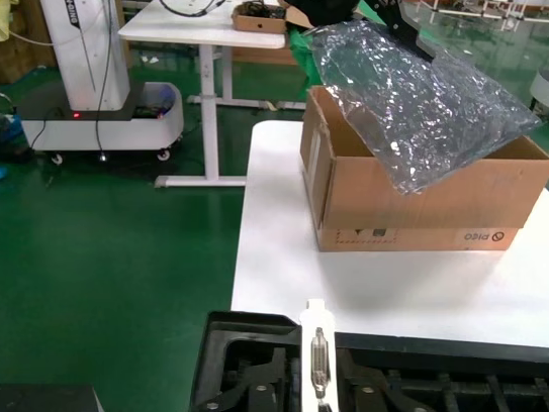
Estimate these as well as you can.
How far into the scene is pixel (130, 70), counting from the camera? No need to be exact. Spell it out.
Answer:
Three hundred fifteen centimetres
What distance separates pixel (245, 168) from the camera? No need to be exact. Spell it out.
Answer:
Two hundred twelve centimetres
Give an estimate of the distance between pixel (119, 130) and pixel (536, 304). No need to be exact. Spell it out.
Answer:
One hundred eighty-four centimetres
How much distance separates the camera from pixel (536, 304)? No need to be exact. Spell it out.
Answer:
Fifty-three centimetres
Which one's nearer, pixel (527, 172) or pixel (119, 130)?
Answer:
Pixel (527, 172)
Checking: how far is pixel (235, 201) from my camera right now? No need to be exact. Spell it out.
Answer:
One hundred eighty-seven centimetres
